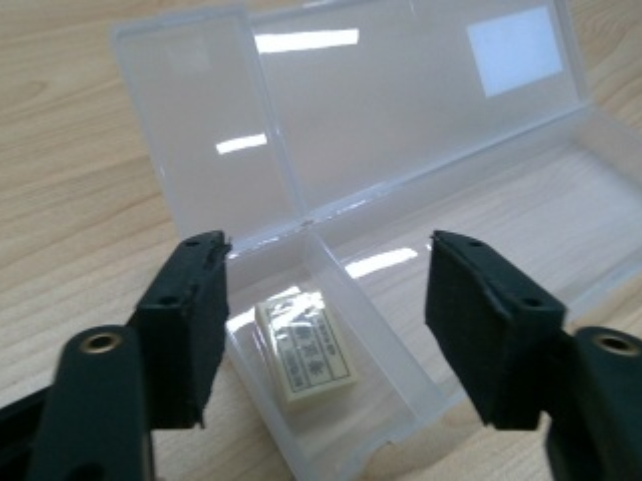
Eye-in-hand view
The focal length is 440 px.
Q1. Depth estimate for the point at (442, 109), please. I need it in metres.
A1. 0.185

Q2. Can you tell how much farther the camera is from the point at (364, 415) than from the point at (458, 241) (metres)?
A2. 0.040

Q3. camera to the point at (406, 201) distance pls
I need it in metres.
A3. 0.181

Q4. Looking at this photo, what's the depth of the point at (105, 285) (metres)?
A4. 0.145

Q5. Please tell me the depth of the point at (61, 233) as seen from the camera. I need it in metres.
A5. 0.155

